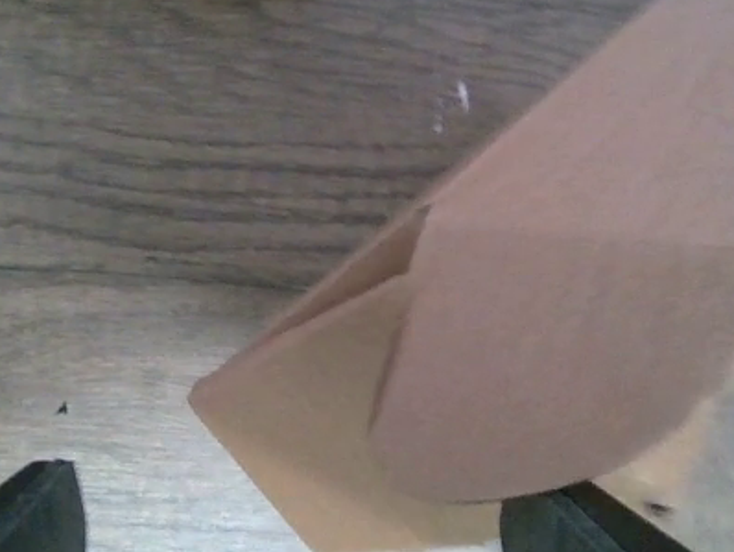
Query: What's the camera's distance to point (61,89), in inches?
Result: 9.7 in.
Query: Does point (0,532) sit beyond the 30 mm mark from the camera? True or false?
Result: True.
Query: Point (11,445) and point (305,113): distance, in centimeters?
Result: 15.7 cm.
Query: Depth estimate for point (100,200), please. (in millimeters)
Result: 248 mm.
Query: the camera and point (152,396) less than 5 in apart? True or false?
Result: False.
